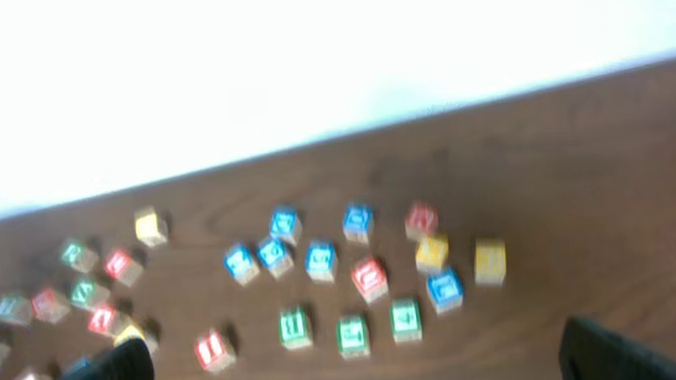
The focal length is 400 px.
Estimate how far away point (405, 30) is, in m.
0.483
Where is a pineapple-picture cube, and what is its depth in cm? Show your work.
Position in the image: (294, 321)
Edges: (291, 310), (297, 348)
Apparent size = sqrt((297 - 291)^2 + (348 - 310)^2) = 38 px
Physical size: about 4.2 cm
Depth = focal length * physical size / apparent size = 400 * 4.2 / 38 = 44.2 cm
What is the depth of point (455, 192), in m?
0.521
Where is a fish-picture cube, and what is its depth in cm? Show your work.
Position in the image: (239, 261)
Edges: (230, 248), (249, 280)
Apparent size = sqrt((249 - 230)^2 + (280 - 248)^2) = 37 px
Physical size: about 4.6 cm
Depth = focal length * physical size / apparent size = 400 * 4.6 / 37 = 49.7 cm
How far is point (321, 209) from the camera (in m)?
0.546
